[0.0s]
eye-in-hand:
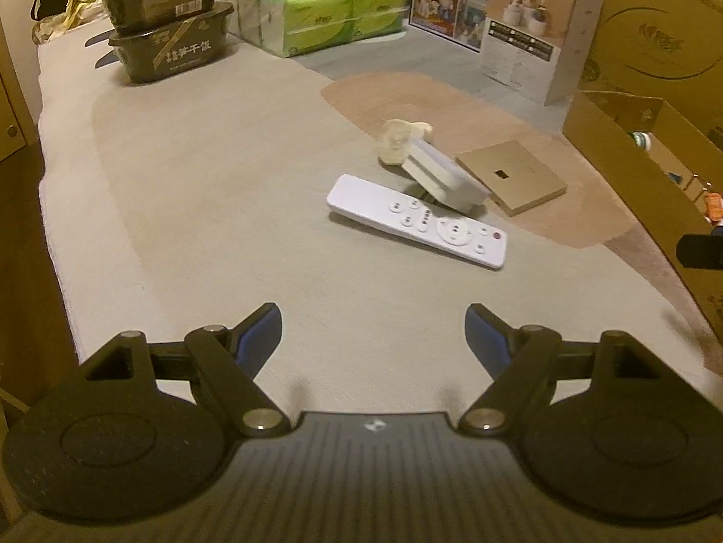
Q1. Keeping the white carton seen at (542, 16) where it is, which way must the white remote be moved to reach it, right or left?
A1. Right.

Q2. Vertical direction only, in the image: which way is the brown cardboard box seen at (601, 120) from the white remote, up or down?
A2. Up.

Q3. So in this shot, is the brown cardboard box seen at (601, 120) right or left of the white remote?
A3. Right.

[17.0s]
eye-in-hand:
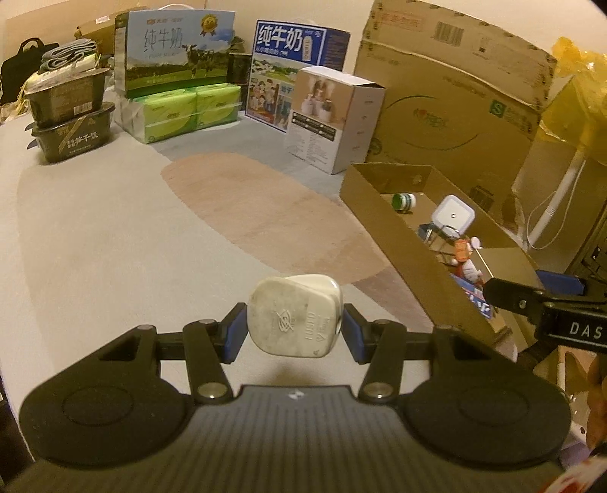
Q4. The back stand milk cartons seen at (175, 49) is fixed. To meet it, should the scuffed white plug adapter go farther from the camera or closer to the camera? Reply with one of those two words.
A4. Farther.

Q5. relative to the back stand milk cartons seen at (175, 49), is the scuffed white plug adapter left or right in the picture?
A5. Right.

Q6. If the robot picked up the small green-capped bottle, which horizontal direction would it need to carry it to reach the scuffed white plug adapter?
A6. Left.

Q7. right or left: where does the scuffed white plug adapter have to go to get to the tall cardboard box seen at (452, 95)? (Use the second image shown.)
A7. Right.

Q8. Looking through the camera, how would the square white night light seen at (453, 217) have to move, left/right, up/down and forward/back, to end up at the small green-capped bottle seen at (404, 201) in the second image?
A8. Left by 0.082 m, up by 0.028 m, forward by 0.031 m.

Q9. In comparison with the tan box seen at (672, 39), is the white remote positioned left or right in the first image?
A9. Left.

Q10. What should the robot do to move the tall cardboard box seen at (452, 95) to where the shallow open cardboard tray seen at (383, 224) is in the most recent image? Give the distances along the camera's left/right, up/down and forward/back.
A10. Left by 0.172 m, down by 0.249 m, back by 0.044 m.

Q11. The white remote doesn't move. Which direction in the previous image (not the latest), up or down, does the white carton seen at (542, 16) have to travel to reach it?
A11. Down.

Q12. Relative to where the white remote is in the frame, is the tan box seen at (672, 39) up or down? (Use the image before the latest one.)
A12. Up.

